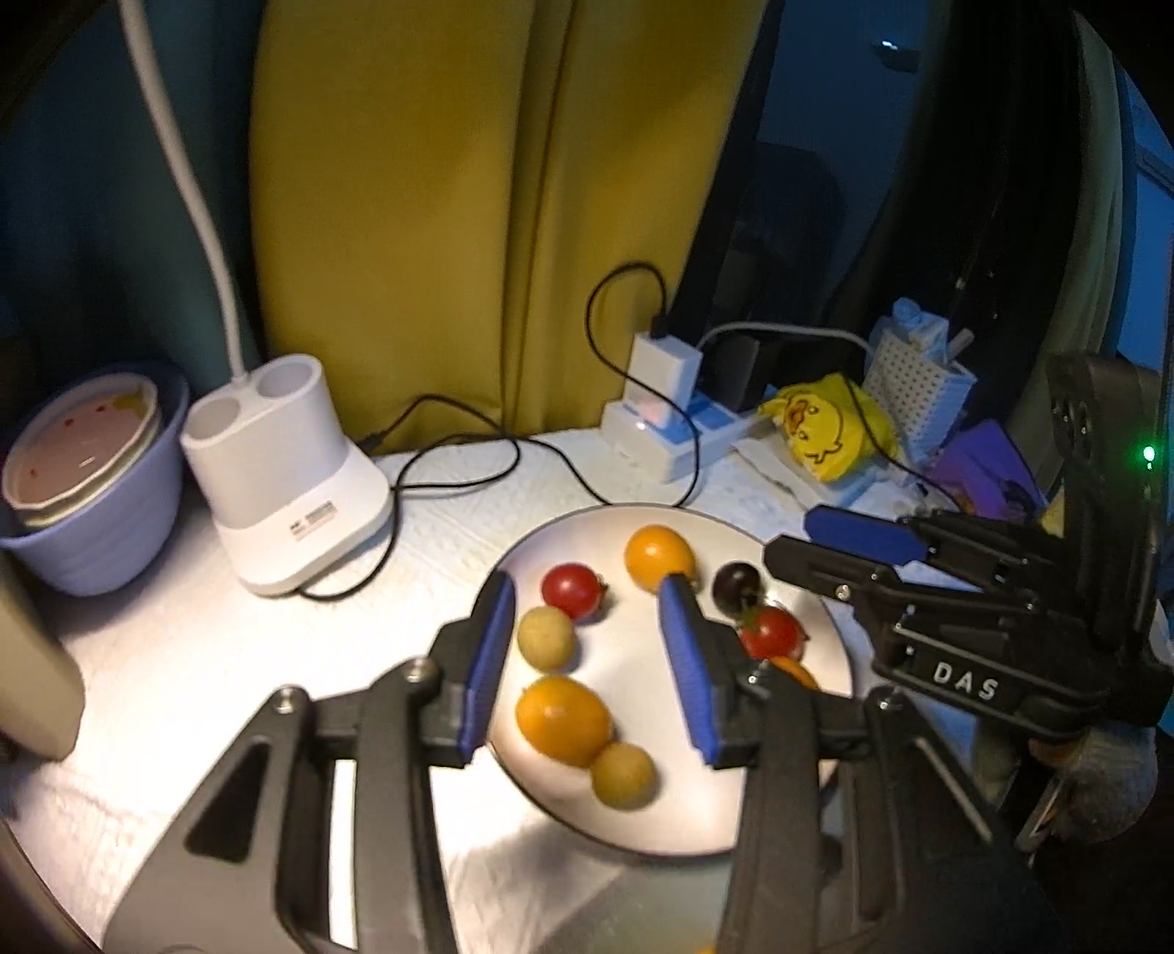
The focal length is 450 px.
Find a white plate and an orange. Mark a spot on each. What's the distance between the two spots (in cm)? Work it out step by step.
White plate: pixel (695, 809), depth ≈ 14.0 cm
Orange: pixel (658, 551), depth ≈ 21.4 cm
Offset across the image ≈ 9.8 cm
Depth offset = 21.4 - 14.0 = 7.4 cm
Total distance = sqrt(offset across the image^2 + depth offset^2) = sqrt(9.8^2 + 7.4^2) = 12.3 cm
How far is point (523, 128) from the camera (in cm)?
18.1
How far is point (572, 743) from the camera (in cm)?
13.9
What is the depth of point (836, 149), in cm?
34.9
